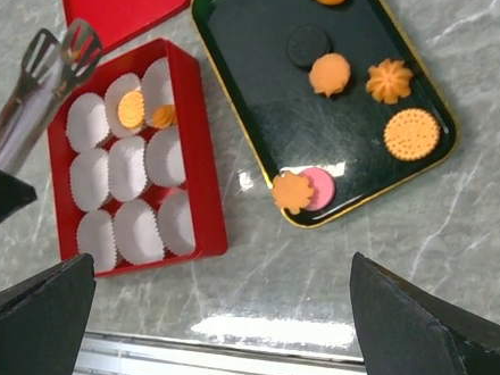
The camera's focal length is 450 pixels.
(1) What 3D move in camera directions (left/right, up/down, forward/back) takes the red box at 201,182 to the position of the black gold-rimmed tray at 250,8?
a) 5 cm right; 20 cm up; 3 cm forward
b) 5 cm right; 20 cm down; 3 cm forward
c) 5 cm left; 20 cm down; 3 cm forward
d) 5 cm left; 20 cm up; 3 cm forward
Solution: a)
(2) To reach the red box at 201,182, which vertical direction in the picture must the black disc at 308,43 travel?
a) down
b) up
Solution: a)
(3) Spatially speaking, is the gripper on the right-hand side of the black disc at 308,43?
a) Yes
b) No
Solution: b)
